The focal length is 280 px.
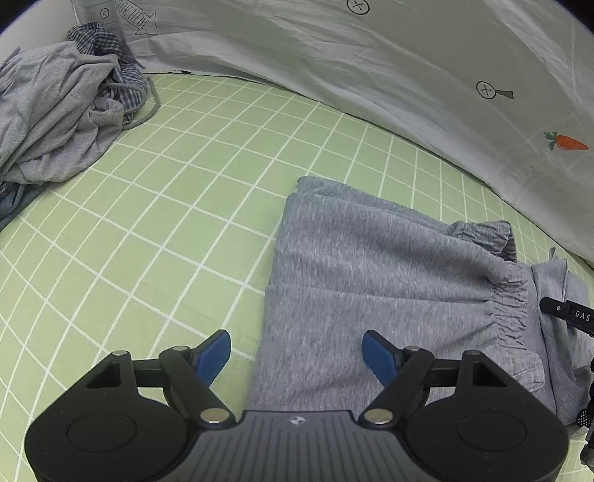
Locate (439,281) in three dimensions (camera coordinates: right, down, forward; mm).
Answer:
(108, 7, 191)

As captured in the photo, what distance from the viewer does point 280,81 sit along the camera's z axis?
32.6cm

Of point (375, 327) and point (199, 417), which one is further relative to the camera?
point (375, 327)

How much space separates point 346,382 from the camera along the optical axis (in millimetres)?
146

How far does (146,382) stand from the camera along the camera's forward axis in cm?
8.0

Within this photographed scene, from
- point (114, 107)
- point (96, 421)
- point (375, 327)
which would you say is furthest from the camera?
point (114, 107)

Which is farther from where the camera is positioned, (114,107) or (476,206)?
(476,206)

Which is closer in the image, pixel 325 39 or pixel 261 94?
pixel 325 39

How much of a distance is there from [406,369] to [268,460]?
0.06 m

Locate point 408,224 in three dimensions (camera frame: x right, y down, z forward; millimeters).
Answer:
(79, -33, 183)

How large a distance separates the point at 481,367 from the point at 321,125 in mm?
314

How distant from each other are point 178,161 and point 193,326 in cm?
16.8

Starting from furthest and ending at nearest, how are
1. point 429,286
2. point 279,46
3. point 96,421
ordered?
point 279,46 > point 429,286 > point 96,421

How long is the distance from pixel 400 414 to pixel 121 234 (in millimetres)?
230

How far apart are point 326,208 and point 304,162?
10.3 centimetres

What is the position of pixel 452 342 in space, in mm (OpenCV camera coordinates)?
(103, 47, 160)

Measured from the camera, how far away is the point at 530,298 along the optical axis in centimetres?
22.8

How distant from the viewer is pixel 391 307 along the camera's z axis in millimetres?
162

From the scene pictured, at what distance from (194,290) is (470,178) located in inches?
14.65

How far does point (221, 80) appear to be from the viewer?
0.34m

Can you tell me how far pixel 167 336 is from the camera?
0.17m

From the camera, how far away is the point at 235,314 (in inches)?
7.29

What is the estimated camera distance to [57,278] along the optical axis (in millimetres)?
168
